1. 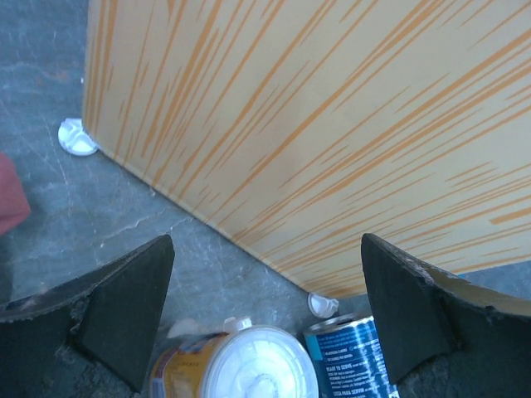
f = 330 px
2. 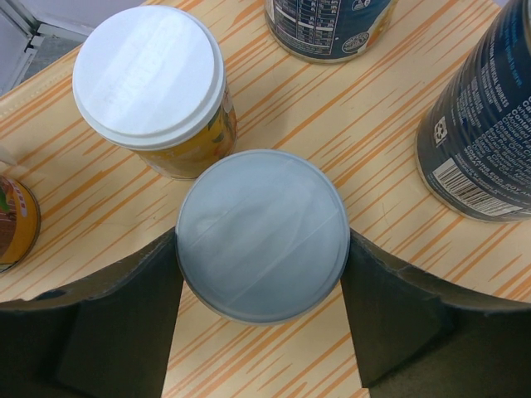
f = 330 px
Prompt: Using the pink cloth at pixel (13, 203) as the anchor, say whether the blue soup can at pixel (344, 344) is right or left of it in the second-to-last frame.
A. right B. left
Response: A

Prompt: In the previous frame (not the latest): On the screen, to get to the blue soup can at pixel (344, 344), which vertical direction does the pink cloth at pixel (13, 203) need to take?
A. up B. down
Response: B

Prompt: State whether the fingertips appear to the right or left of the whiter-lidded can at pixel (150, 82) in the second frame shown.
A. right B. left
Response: A

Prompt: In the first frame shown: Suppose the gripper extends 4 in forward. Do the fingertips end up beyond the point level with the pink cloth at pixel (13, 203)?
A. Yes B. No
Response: A

